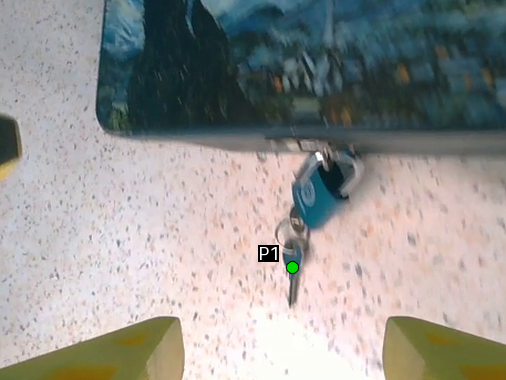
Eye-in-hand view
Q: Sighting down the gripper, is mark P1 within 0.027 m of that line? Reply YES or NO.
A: NO
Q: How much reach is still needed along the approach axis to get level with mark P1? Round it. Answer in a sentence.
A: The forward offset of mark P1 from the gripper's fingertips along the approach axis is 0.09 m.
